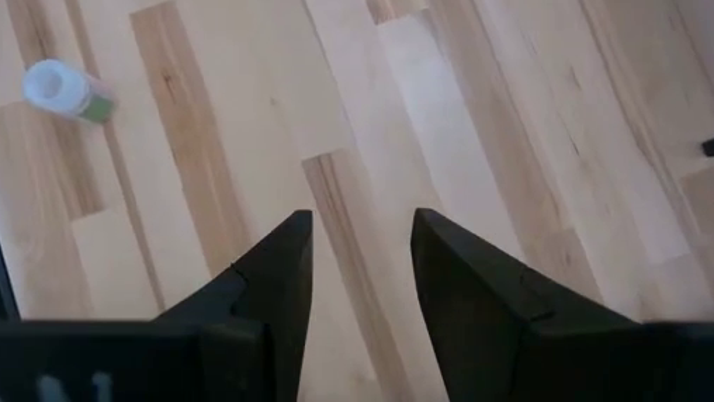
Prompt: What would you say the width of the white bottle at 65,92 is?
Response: 3.0 centimetres

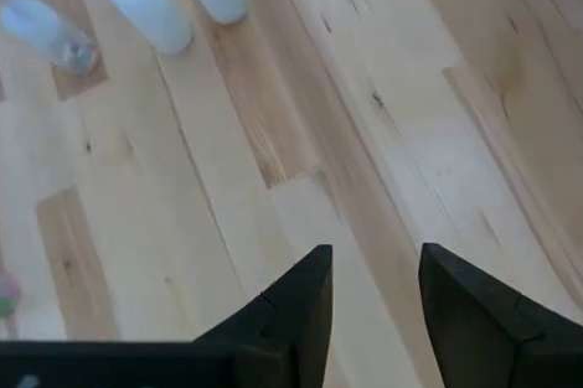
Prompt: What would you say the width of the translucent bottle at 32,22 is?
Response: 3.0 centimetres

